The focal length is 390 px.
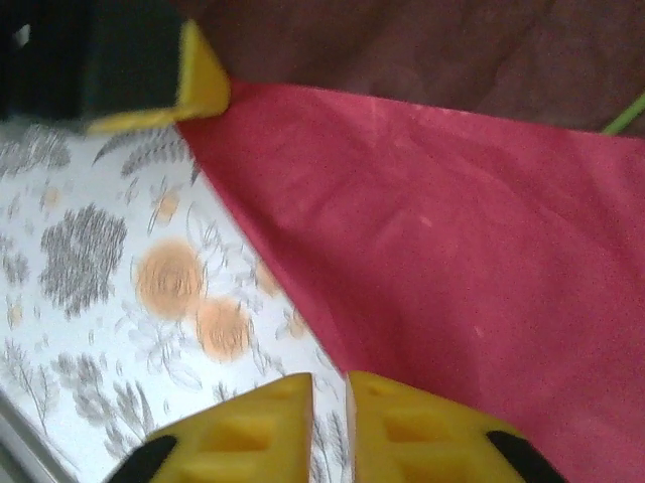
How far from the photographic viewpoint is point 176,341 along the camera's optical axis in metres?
0.205

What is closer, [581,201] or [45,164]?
[581,201]

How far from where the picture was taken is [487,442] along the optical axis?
60 millimetres

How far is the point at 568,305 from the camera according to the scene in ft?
0.557

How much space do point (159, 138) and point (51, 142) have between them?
2.96 inches

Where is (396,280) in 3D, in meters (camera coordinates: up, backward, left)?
(-0.018, -0.182, -0.033)

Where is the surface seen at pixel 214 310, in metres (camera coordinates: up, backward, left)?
(-0.036, -0.203, 0.058)

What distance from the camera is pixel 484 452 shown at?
5.8 cm

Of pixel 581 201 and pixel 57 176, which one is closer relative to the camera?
pixel 581 201

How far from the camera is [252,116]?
0.198 m

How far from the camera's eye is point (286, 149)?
19.4cm

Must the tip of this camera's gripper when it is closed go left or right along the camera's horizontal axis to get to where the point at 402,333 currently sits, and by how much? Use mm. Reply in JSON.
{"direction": "right", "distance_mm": 34}

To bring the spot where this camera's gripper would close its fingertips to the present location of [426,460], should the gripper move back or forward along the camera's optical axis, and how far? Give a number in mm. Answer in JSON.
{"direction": "back", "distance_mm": 34}

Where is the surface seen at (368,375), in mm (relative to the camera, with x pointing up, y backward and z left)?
(-30, -87, -10)

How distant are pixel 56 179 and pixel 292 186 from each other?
15.4 centimetres

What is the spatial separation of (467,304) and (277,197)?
0.101 m

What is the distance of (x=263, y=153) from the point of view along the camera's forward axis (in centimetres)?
19.5

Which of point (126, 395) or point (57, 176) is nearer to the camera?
point (126, 395)

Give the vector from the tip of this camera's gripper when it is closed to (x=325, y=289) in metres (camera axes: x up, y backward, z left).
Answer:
(0.014, -0.085, 0.001)

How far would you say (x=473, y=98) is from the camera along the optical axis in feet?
0.629

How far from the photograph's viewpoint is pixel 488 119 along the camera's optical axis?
0.186m

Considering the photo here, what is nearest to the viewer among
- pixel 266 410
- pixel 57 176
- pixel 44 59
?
pixel 266 410

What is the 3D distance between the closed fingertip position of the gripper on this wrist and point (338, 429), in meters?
0.104

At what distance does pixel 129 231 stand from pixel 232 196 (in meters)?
0.074

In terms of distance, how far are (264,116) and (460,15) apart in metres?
0.113

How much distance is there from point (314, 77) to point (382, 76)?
3.6 centimetres

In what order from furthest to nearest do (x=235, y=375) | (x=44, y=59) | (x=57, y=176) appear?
(x=57, y=176) → (x=235, y=375) → (x=44, y=59)
